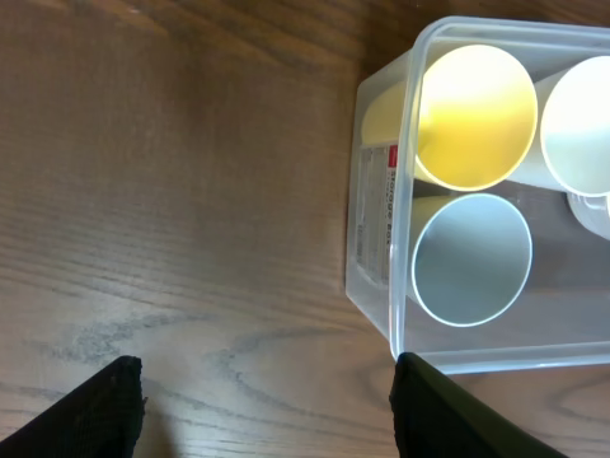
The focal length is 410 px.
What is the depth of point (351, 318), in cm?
32.2
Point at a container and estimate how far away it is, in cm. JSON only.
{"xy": [583, 316], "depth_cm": 36.5}
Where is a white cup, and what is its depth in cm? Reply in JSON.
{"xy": [472, 239], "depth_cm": 27.1}
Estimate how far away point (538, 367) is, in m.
0.250
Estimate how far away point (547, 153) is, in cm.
22.7
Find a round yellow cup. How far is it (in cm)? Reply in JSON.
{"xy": [479, 103], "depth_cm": 25.1}
